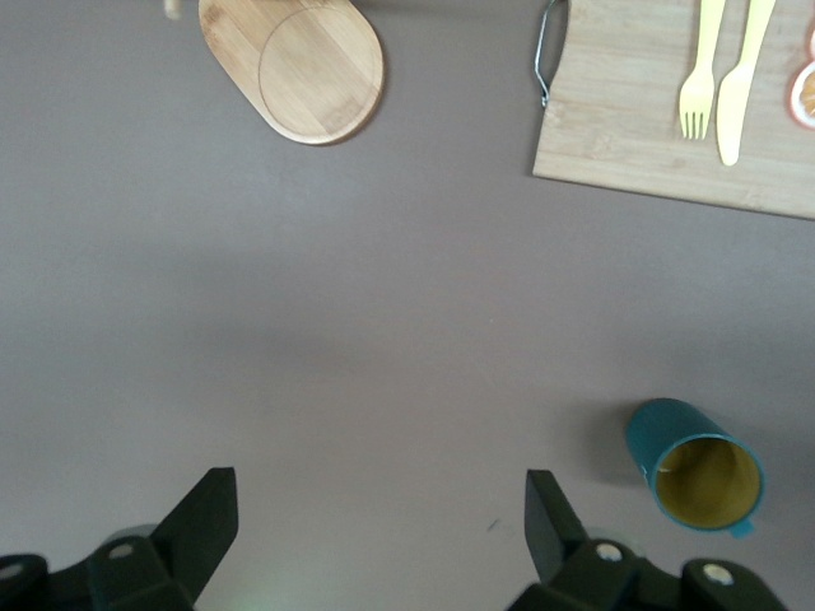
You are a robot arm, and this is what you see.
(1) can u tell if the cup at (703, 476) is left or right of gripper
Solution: right
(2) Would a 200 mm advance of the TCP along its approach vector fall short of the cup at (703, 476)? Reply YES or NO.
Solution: YES
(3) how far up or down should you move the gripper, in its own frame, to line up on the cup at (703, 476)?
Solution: down 112 mm
